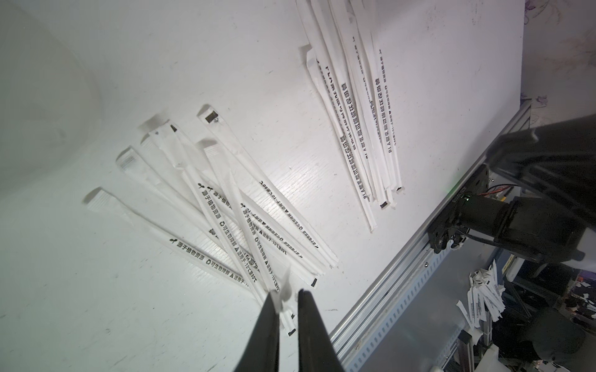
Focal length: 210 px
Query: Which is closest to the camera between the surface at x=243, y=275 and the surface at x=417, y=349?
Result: the surface at x=243, y=275
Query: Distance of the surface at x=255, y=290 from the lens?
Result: 22.7 cm
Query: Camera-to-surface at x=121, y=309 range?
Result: 17.1 cm
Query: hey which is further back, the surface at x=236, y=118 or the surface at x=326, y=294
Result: the surface at x=326, y=294
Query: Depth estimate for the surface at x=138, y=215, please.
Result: 16.1 cm
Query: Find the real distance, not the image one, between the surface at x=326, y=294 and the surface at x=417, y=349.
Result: 39.4 cm
